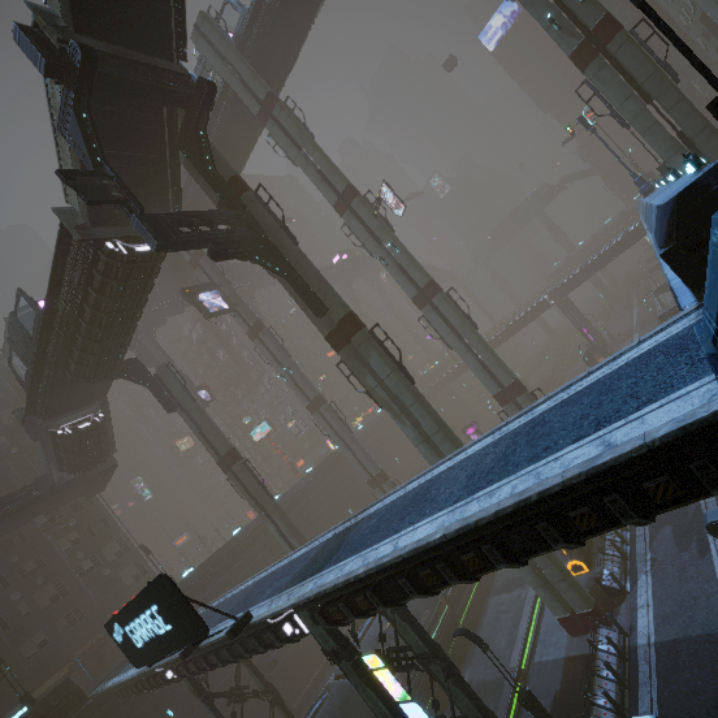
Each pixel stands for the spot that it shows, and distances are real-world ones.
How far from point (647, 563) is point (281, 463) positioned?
6236 centimetres

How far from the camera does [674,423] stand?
16.4 ft

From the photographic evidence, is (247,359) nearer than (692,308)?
No

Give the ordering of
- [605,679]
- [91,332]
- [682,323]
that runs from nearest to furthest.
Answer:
1. [682,323]
2. [605,679]
3. [91,332]

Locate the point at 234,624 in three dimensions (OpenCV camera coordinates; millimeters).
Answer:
(-3706, 8026, 12309)

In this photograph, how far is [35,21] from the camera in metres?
16.0

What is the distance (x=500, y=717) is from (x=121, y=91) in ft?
106

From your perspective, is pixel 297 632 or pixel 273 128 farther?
pixel 273 128

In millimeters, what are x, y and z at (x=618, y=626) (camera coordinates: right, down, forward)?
(11389, 11728, 17099)

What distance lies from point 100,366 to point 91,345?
2.41 meters

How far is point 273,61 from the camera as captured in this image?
34815 millimetres

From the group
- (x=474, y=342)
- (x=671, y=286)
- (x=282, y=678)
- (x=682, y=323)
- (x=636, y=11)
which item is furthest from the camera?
(x=636, y=11)

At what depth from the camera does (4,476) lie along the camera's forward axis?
134ft

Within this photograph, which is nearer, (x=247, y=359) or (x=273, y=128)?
(x=273, y=128)

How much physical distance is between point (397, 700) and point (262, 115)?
35.6 metres

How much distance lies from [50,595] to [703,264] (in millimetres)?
52193

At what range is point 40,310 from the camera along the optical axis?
24458 millimetres

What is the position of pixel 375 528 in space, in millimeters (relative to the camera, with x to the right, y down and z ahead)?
(484, 4807, 11480)

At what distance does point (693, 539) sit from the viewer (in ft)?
62.4

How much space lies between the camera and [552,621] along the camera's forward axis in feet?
69.2

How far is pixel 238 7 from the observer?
106 feet

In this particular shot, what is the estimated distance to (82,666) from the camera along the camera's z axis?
36087 millimetres

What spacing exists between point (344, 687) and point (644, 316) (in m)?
62.6
